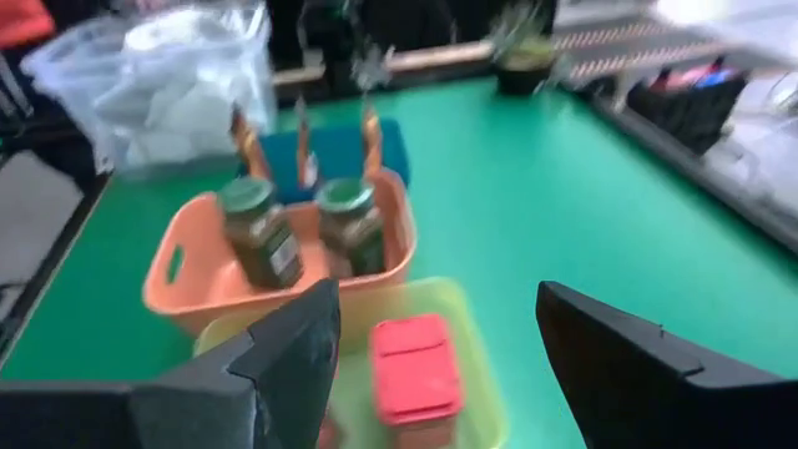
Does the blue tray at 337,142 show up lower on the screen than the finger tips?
no

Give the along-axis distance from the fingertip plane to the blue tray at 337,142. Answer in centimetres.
41.3 cm

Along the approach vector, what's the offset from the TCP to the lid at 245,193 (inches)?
8.8 in

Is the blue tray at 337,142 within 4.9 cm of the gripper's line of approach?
no

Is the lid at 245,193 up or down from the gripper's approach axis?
down

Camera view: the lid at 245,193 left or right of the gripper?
left

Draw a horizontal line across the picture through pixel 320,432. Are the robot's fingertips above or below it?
above

